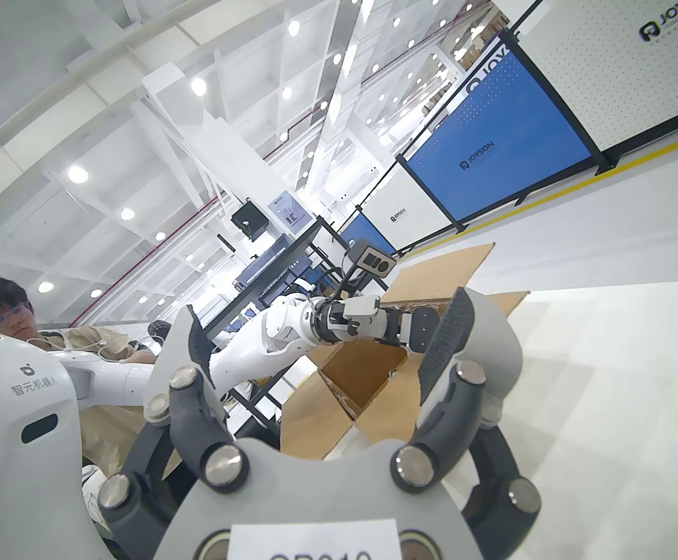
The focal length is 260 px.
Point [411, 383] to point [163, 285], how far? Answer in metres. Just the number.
6.671
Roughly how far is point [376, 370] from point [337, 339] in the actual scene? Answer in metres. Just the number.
0.340
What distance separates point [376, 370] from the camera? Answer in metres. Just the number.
0.644
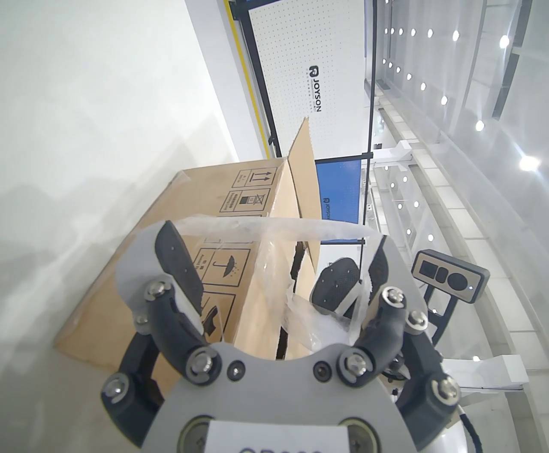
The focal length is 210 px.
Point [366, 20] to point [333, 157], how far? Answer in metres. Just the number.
1.230
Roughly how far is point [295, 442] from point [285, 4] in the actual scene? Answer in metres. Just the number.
2.400
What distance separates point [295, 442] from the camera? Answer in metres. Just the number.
0.051
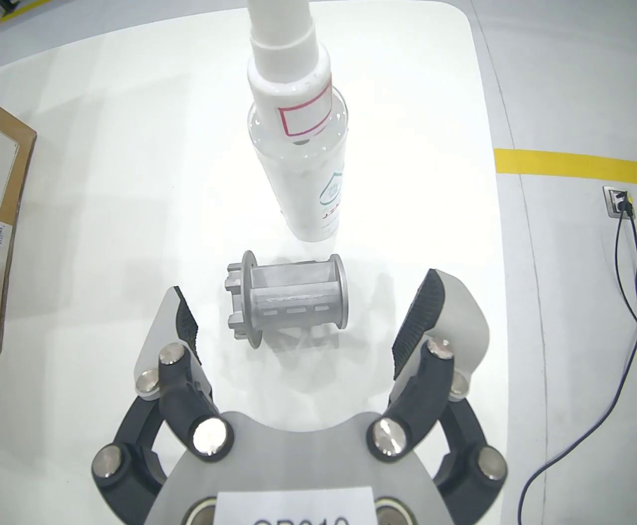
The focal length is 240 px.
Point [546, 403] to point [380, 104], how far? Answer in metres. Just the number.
0.929
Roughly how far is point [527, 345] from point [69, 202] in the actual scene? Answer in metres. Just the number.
1.017
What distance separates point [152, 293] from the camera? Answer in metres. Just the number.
0.186
